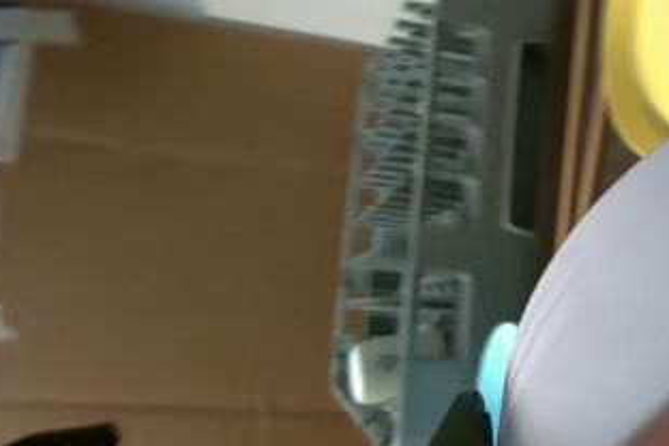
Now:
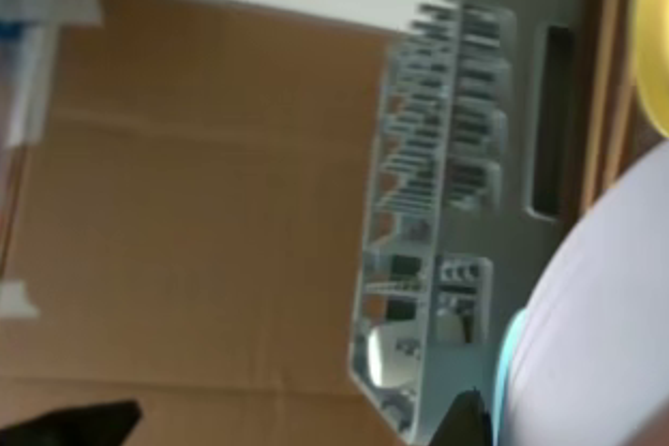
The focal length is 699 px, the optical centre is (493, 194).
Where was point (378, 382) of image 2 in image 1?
[360, 398]
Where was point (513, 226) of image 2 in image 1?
[491, 240]
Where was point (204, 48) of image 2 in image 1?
[181, 65]
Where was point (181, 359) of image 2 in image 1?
[161, 379]
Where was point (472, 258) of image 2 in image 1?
[452, 273]
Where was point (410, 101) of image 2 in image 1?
[388, 117]
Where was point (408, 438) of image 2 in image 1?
out of view
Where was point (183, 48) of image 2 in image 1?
[160, 65]
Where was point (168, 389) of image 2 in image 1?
[148, 408]
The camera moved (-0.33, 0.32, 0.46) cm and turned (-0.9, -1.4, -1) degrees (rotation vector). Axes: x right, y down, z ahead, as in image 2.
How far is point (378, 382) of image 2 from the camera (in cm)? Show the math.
Same point in image 1: (360, 398)
Lens distortion: small
Corrected for the turn = (360, 398) rotated by (0.9, 1.4, 1) degrees = (375, 383)
Disparity in x = 375 - 378 = -3 px, too small to triangulate
Depth ≈ 65.3 cm
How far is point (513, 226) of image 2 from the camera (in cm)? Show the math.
Same point in image 1: (491, 240)
Lens distortion: small
Corrected for the turn = (491, 240) rotated by (0.9, 1.4, 1) degrees = (507, 229)
Disparity in x = 507 - 513 = -6 px, too small to triangulate
Depth ≈ 50.2 cm
